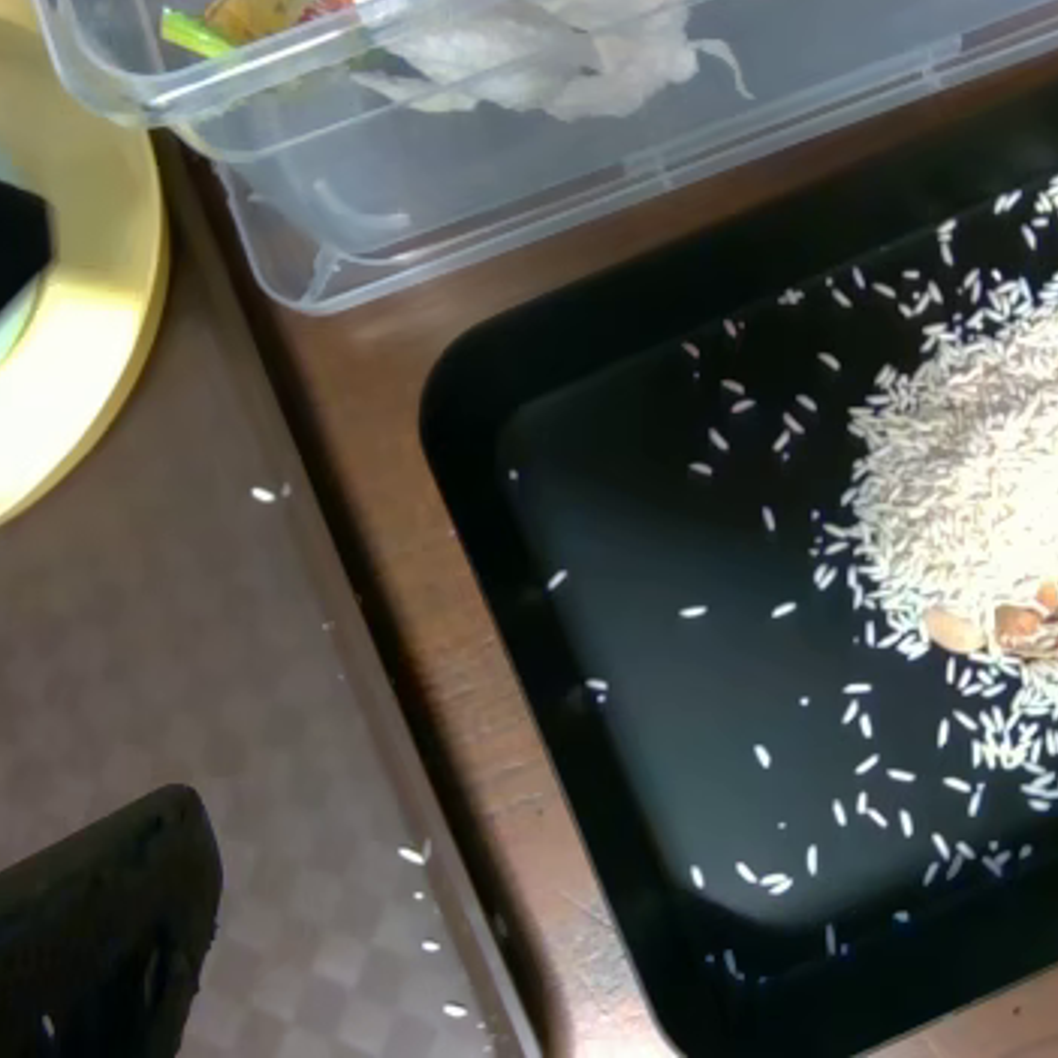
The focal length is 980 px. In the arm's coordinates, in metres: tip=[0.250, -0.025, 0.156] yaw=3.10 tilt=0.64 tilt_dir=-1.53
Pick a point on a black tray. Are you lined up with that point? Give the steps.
Black tray: pixel (571, 396)
Going straight down, the gripper lands at: (715, 777)
Offset right in the image ≈ -0.040 m
Offset up in the image ≈ 0.102 m
Image right, in the arm's axes = (cos(yaw), sin(yaw)) = (cos(3.10), sin(3.10)) = (-0.999, 0.042)
Image up, in the arm's axes = (-sin(yaw), cos(yaw)) = (-0.042, -0.999)
Move = offset right × image right + offset up × image up = -0.040 × (-0.999, 0.042) + 0.102 × (-0.042, -0.999) = (0.036, -0.104) m
New position = tip + move = (0.250, -0.025) + (0.036, -0.104) = (0.286, -0.129) m
Distance to move = √(0.036² + (-0.104)²) = 0.110 m
Lined up (within 0.02 m)? 0.110 ≥ 0.02, so no
